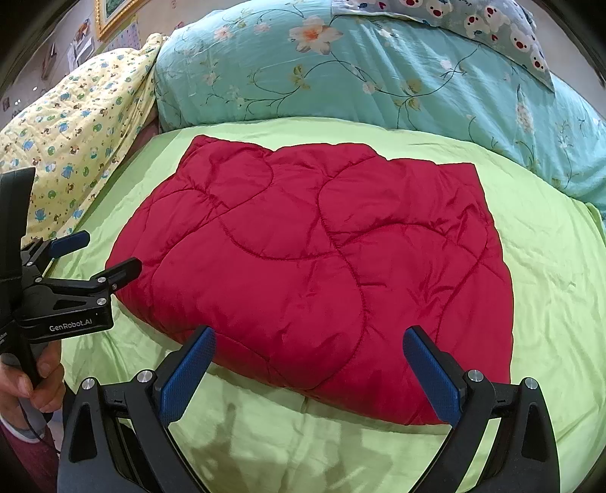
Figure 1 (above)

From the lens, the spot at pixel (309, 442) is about 17cm away.
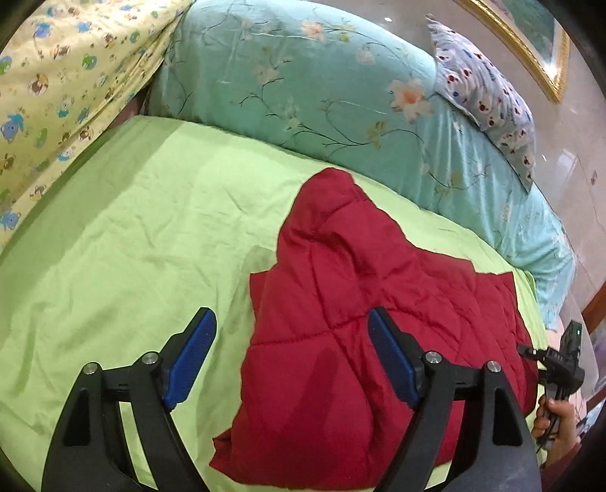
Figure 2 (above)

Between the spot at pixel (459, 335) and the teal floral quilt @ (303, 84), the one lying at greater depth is the teal floral quilt @ (303, 84).
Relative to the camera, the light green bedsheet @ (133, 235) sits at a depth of 24cm.
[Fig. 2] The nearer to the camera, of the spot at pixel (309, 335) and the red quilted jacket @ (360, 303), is the spot at pixel (309, 335).
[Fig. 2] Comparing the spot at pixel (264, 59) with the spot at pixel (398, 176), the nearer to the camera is the spot at pixel (264, 59).
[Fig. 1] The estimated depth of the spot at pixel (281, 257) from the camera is 19cm.
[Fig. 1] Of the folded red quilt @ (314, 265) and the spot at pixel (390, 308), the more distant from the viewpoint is the folded red quilt @ (314, 265).
